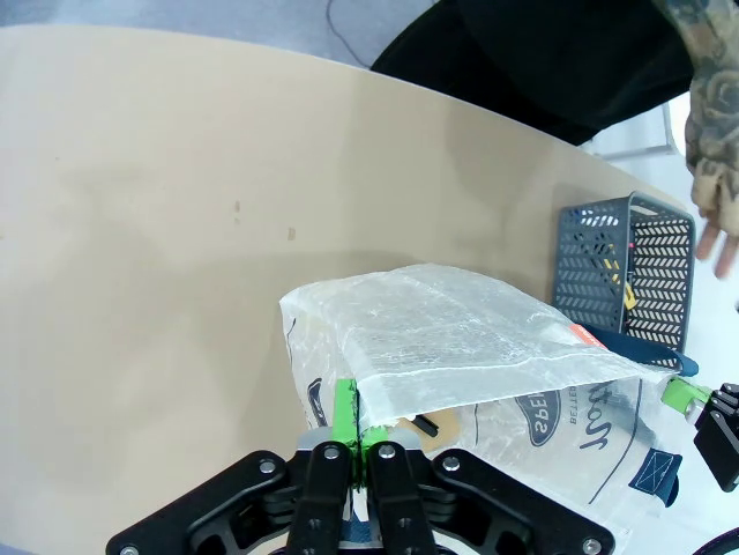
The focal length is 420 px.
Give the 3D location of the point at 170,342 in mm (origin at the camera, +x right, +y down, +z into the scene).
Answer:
(-144, 30, 263)

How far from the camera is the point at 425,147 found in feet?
1.123

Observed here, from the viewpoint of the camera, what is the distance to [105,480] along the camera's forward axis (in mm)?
244

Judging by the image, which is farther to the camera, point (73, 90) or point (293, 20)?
point (293, 20)

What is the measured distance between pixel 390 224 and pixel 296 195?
3.20 inches

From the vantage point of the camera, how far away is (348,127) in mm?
310

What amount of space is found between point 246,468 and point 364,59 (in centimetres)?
149.8

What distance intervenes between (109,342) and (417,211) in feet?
0.854

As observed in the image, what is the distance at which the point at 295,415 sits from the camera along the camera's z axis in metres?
0.310

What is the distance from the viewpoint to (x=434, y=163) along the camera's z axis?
347 millimetres

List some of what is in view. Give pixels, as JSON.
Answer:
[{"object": "shopping bag", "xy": [462, 346]}]

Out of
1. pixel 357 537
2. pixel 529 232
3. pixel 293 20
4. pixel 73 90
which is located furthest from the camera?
pixel 293 20

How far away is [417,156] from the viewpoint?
339mm

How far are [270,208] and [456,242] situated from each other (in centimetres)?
16.6

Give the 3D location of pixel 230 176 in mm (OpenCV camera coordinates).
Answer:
(-104, -87, 274)

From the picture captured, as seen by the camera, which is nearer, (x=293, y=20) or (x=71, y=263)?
(x=71, y=263)

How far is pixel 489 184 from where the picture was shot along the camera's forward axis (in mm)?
376

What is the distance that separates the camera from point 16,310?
0.684 feet
